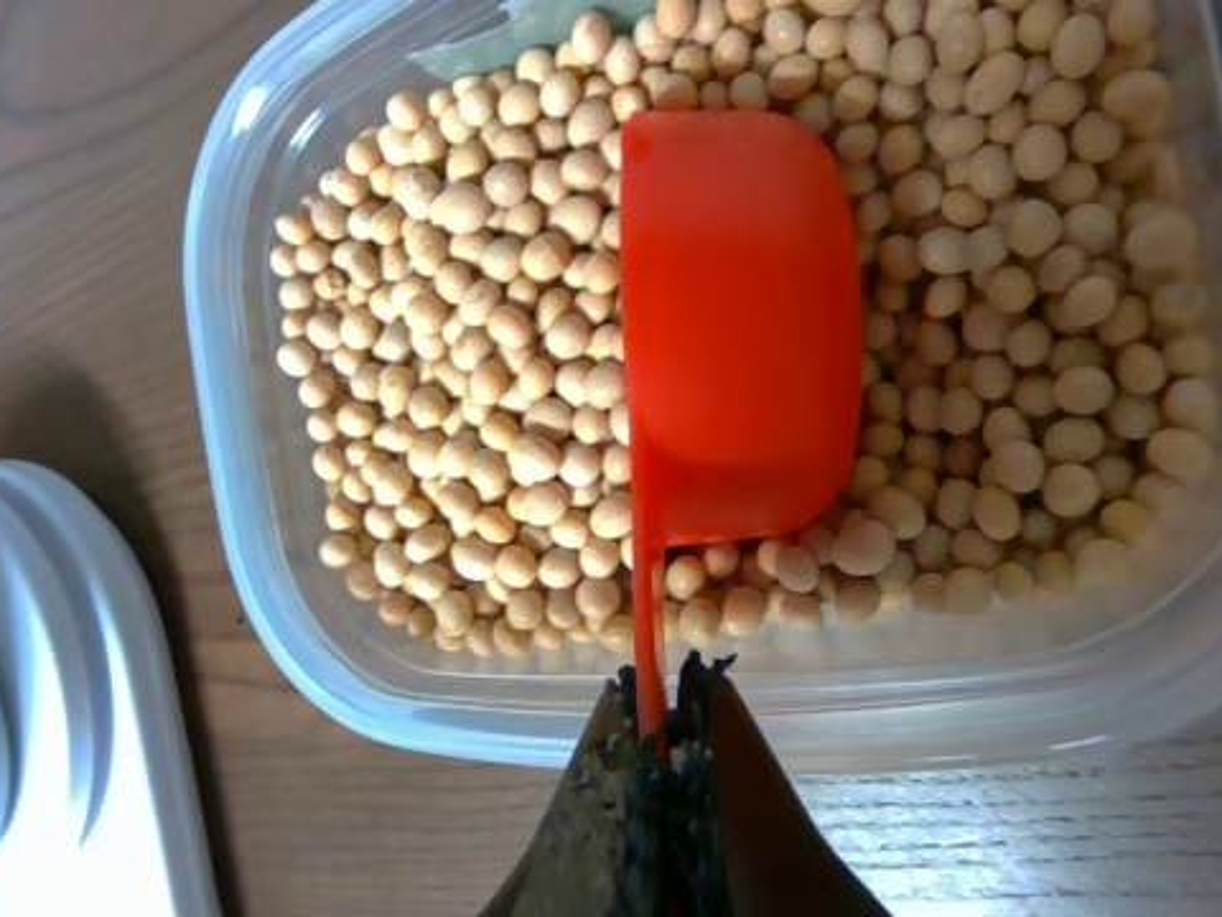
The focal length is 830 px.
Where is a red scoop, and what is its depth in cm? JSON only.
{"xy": [739, 238], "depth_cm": 9.9}
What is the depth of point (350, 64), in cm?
12.9
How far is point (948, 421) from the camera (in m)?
0.113
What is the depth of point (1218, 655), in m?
0.084
